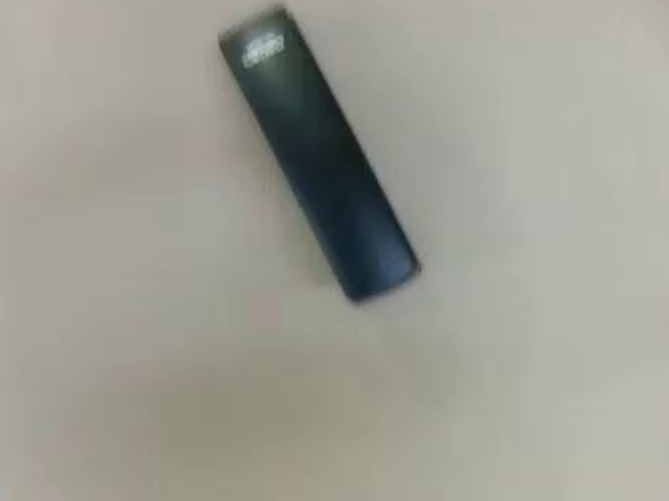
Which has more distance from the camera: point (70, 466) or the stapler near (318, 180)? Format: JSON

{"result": "point (70, 466)"}

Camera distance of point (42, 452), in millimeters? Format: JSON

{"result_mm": 330}

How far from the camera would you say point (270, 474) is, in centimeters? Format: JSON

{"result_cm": 33.1}

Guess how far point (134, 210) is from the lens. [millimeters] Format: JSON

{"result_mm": 318}

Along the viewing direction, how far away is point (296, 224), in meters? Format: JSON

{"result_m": 0.319}

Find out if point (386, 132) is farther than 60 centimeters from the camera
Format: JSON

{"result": false}

